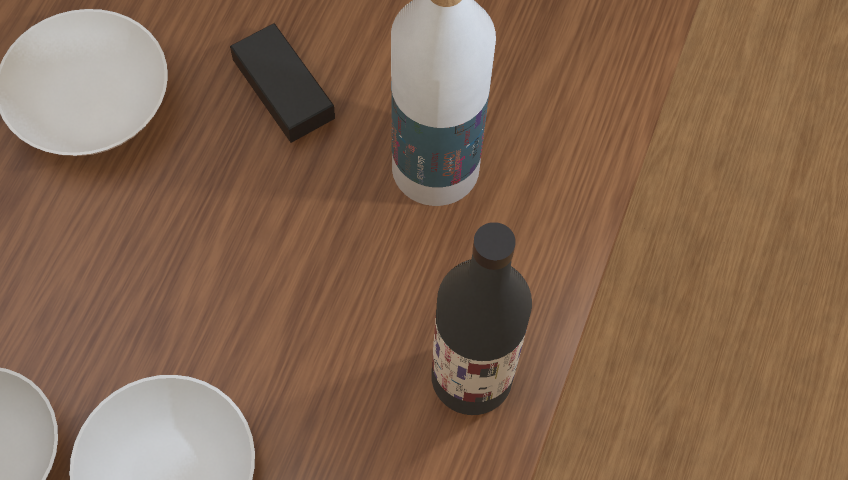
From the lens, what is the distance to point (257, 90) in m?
1.29

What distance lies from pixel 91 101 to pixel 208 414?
363mm

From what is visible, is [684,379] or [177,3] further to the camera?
[684,379]

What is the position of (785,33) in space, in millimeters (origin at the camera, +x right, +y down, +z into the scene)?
(658, -376, 2311)

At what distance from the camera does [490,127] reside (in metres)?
1.29

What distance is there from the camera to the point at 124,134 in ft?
4.15

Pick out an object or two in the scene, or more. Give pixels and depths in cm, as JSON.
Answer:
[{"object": "bottle", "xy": [480, 325], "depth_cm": 98.2}]

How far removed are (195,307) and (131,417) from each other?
0.12 meters

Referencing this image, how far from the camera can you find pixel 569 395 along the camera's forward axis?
201.6 centimetres

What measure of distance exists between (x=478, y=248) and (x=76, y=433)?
463 millimetres

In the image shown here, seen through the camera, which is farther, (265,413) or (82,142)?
(82,142)

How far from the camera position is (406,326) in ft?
3.94

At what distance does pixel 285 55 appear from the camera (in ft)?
4.23

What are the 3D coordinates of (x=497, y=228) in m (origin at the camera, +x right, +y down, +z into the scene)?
(0.053, -0.008, 0.913)

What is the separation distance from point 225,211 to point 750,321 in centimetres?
111.4

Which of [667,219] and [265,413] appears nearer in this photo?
[265,413]

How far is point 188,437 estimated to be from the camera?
45.19 inches

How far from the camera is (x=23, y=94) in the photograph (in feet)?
4.20
